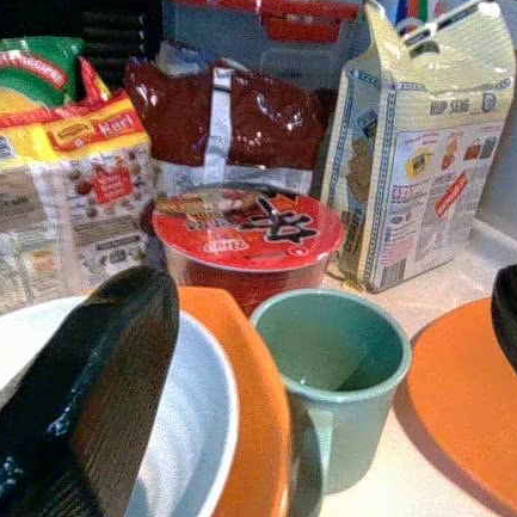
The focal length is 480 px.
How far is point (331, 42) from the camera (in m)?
0.454
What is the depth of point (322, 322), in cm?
28.9
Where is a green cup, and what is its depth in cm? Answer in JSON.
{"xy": [331, 359], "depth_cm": 29.7}
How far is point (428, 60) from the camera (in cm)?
38.3
